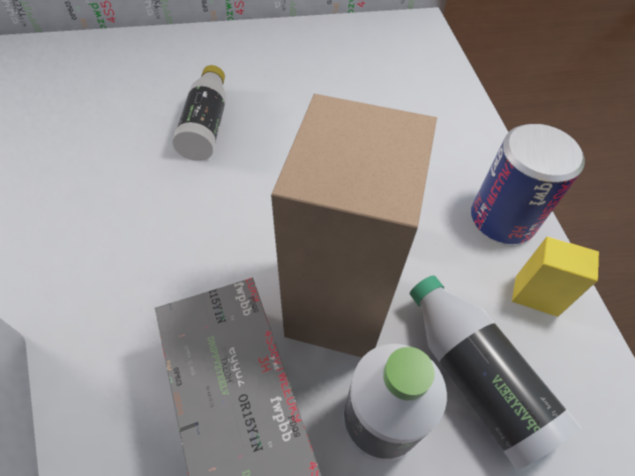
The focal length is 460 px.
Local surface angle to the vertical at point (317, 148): 90°
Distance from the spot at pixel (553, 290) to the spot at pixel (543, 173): 10.7 centimeters
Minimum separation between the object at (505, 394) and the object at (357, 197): 2.1 centimeters
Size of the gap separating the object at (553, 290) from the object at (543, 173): 3.7 centimeters
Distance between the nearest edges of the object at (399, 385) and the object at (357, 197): 1.9 centimeters
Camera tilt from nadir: 34°
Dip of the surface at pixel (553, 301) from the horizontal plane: 90°
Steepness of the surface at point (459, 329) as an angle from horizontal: 24°
